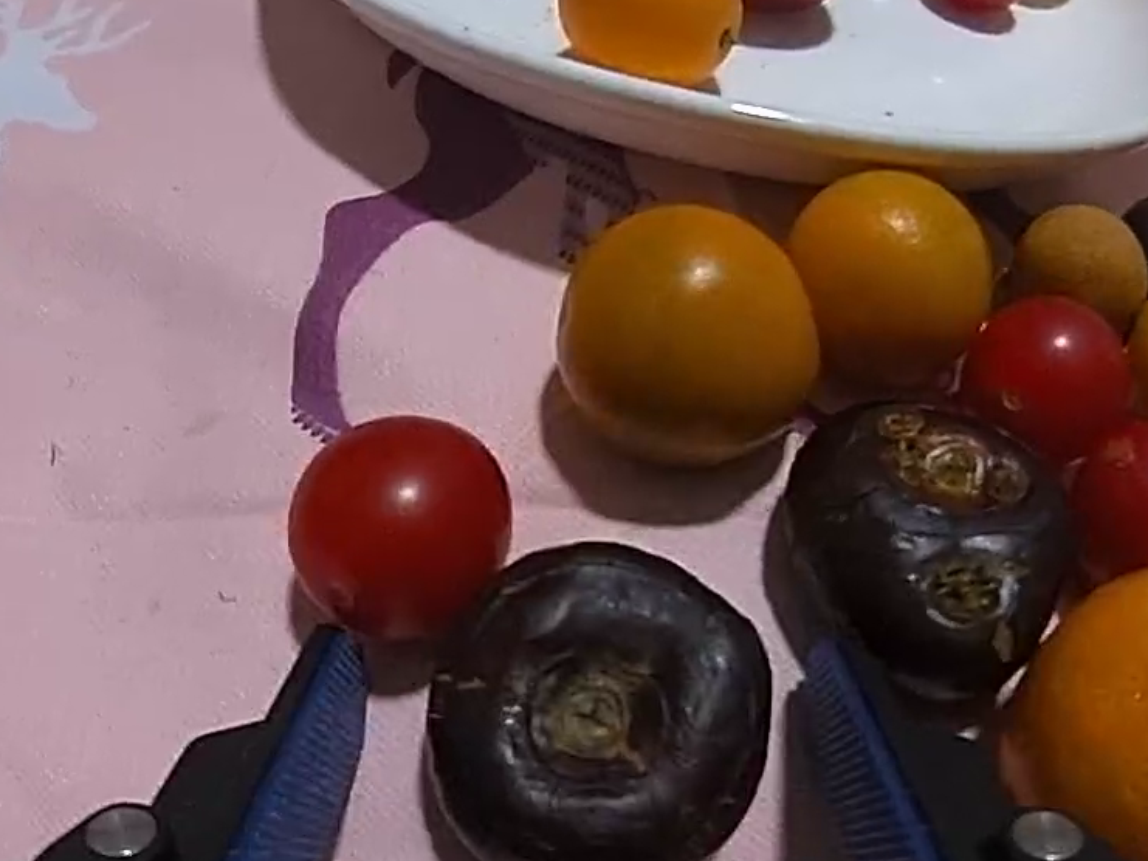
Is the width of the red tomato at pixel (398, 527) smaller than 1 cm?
No.
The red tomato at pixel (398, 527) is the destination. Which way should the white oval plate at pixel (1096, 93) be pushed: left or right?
Left.
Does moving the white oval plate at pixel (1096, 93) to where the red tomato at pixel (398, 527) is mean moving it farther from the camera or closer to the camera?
Closer.
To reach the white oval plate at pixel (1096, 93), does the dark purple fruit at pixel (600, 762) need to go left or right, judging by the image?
Right.
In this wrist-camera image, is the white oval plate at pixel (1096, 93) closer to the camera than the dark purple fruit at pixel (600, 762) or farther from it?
Farther.
